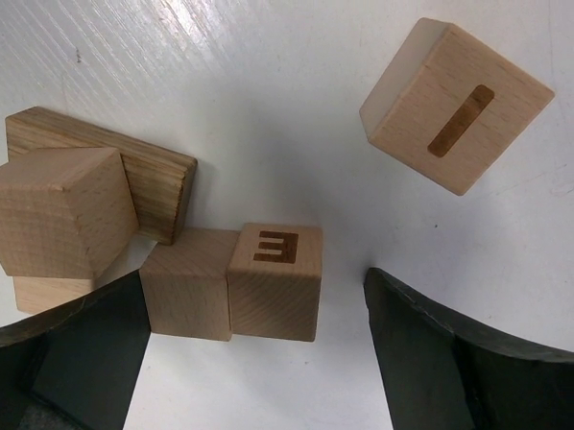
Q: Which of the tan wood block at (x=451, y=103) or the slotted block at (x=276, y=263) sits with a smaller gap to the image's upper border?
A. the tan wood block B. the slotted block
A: A
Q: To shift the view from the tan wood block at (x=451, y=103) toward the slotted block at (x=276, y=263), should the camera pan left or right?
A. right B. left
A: B
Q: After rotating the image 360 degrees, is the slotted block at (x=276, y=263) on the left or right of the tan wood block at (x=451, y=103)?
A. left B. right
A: A
